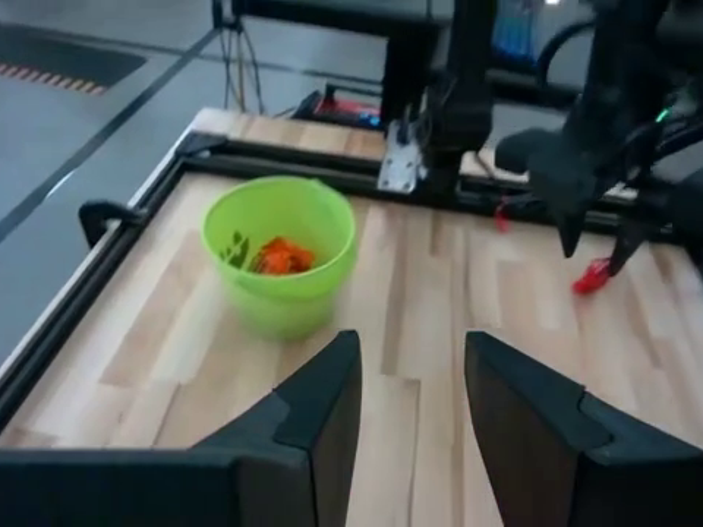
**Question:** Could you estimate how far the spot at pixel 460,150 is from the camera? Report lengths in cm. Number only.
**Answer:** 61.0

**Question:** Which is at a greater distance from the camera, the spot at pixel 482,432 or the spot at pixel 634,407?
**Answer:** spot at pixel 634,407

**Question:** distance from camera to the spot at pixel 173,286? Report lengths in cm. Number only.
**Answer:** 54.6

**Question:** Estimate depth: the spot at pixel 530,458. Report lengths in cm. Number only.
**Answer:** 7.1

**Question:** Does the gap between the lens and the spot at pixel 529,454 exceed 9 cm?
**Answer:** No.

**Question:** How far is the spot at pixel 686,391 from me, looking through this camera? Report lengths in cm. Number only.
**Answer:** 48.4

